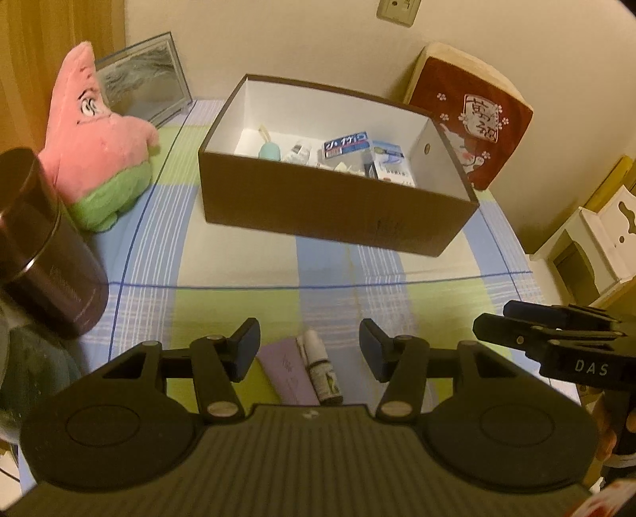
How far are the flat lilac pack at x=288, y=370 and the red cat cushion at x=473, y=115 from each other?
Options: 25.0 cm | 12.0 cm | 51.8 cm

51.8 cm

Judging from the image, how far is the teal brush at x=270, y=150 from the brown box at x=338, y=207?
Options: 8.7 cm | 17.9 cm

17.9 cm

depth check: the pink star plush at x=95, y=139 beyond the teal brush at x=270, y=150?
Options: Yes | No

No

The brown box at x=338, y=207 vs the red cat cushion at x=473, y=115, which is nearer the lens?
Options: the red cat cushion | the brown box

the brown box

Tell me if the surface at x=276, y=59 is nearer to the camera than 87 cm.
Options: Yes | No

Yes

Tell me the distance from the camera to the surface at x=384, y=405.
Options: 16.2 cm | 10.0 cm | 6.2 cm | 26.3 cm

6.2 cm

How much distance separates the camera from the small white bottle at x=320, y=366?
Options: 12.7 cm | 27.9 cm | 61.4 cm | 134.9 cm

27.9 cm

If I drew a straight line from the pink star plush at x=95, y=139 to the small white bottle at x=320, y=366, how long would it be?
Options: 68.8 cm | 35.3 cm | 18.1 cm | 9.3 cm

35.3 cm

